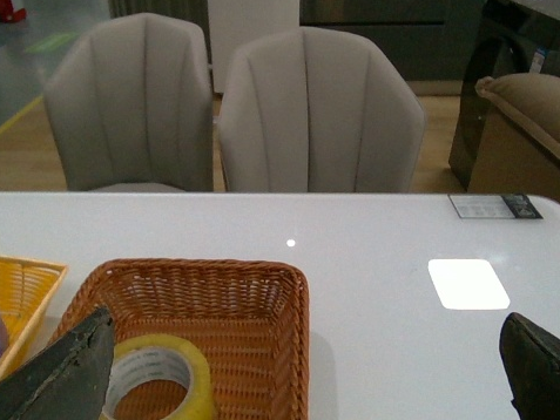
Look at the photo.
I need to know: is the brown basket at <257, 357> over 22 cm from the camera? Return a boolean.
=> True
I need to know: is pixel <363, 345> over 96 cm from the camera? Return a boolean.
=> False
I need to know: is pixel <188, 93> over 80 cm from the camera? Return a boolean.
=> True
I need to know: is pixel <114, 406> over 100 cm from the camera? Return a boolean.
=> False
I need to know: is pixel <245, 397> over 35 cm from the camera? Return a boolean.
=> True
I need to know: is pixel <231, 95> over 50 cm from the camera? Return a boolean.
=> True
